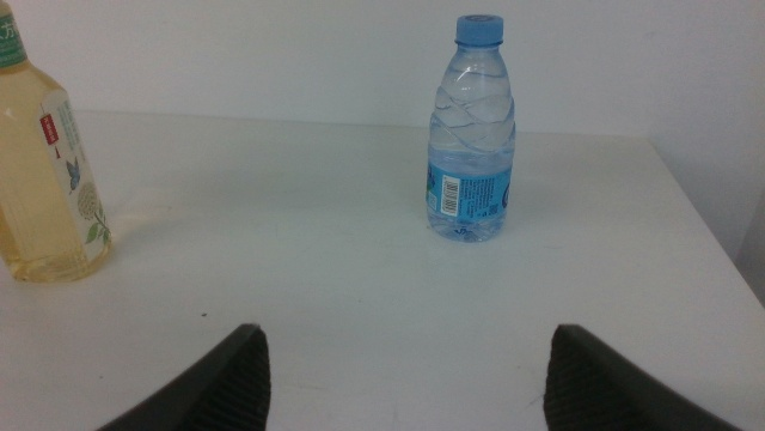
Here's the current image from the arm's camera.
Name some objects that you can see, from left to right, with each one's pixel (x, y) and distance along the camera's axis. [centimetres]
yellow drink bottle: [53, 222], 36.8 cm
clear plastic water bottle: [471, 147], 38.3 cm

